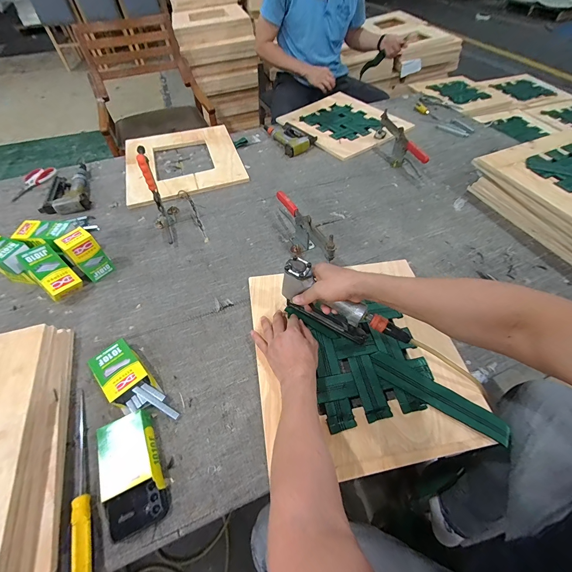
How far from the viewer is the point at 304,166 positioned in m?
1.005

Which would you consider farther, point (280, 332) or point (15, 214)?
point (15, 214)

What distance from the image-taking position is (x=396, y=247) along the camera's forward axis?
75.6 centimetres

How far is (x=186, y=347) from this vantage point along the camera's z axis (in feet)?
1.942

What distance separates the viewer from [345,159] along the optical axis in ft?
3.430

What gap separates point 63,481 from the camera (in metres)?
0.446

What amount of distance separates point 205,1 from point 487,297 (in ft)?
7.484

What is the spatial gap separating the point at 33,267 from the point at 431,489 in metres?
1.129

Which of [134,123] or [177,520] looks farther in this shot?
[134,123]

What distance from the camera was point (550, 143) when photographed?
33.25 inches

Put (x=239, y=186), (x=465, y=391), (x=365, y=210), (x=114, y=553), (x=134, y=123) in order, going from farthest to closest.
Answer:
1. (x=134, y=123)
2. (x=239, y=186)
3. (x=365, y=210)
4. (x=465, y=391)
5. (x=114, y=553)

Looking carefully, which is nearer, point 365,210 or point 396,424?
point 396,424

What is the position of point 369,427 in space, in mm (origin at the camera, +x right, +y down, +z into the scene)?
(145, 246, 482)

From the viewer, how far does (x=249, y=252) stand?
0.760 metres

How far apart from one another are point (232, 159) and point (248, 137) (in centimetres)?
19.8

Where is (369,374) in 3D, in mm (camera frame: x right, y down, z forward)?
(162, 171, 536)

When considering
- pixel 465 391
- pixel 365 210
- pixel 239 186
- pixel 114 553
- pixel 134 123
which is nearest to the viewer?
pixel 114 553

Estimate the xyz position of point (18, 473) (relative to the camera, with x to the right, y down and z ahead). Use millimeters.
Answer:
(-393, 275, 407)

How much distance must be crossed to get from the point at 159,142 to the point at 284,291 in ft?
3.000

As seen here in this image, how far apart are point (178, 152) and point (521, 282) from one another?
1196 mm

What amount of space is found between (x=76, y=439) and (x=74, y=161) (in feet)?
7.731

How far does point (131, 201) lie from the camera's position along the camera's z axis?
0.887m

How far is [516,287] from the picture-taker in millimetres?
347
